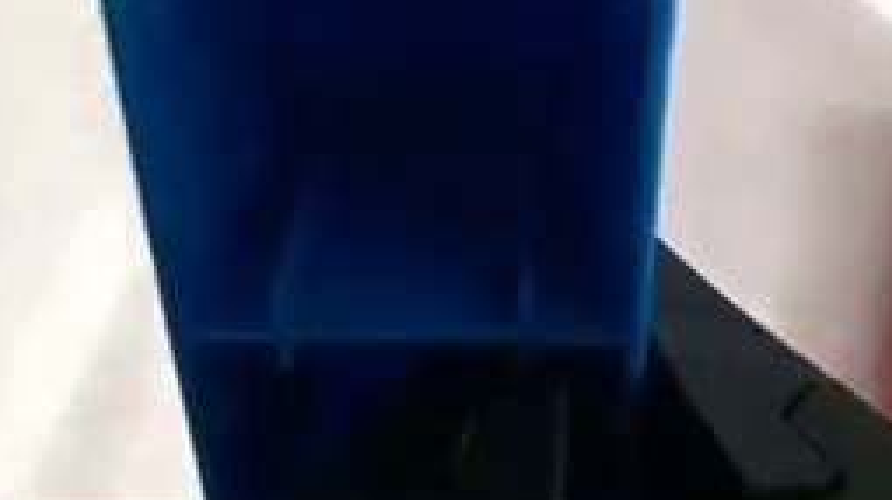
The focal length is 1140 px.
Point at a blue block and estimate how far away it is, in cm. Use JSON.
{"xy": [390, 57], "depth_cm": 10.9}
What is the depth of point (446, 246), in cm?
8.7
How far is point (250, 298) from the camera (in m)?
0.082
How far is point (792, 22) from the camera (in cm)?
38.5
